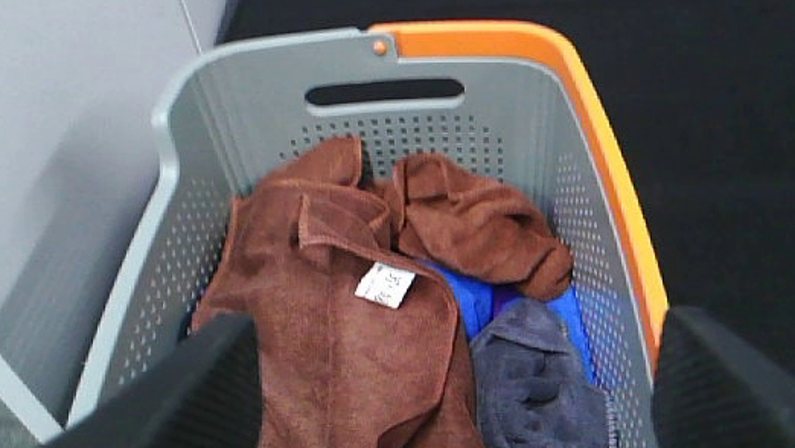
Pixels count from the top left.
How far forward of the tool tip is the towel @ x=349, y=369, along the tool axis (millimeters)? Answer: 245 millimeters
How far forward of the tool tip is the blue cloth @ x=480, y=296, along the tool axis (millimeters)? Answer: 346 millimeters
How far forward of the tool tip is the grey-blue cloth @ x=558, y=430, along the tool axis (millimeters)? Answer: 232 millimeters
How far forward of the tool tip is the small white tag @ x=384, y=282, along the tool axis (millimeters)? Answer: 299 millimeters
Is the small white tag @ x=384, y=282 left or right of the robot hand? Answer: left
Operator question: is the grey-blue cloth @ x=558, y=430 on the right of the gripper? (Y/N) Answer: Y
